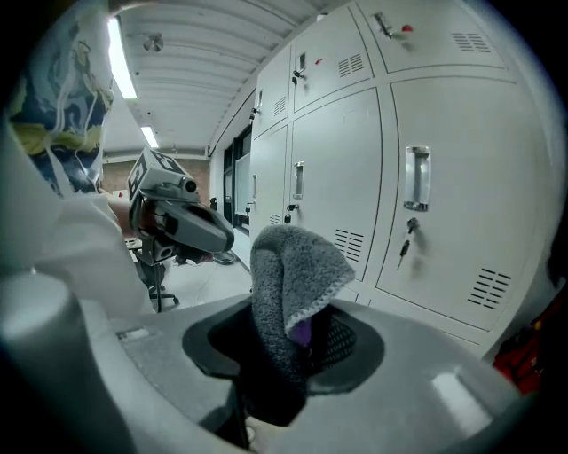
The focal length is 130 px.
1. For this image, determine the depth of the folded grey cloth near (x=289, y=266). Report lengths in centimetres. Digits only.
8.2
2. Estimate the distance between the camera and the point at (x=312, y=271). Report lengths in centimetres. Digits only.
7.2
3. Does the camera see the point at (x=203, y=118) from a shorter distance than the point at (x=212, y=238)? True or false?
false
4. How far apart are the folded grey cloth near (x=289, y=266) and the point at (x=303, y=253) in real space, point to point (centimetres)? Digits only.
1.2
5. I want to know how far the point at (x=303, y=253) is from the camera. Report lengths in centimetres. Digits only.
8.2
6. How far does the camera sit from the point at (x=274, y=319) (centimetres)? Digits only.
6.8
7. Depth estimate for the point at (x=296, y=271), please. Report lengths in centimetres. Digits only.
7.8
